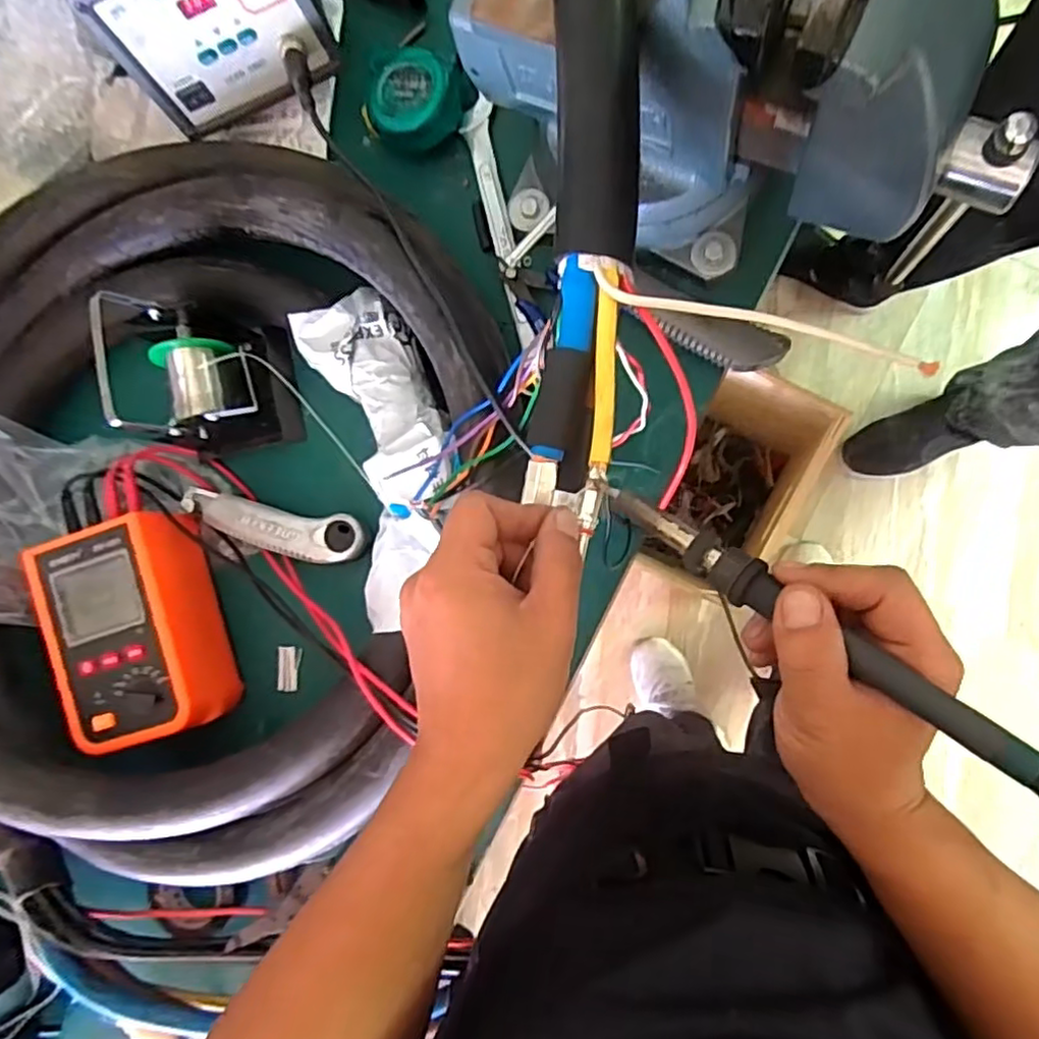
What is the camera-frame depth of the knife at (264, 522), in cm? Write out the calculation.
Edge pixels: (183, 507), (367, 540)
Actual size parallel to the image plane ≈ 13.9 cm
Size in pixels = sqrt((367 - 183)^2 + (540 - 507)^2) = 187 px
Focal length ≈ 670 px
Distance = focal length * actual size / size in pixels = 670 * 13.9 / 187 = 49.8 cm
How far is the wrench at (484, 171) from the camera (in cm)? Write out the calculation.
Edge pixels: (473, 105), (501, 268)
Actual size parallel to the image plane ≈ 12.0 cm
Size in pixels = sqrt((501 - 473)^2 + (268 - 105)^2) = 165 px
Distance = focal length * actual size / size in pixels = 670 * 12.0 / 165 = 48.7 cm
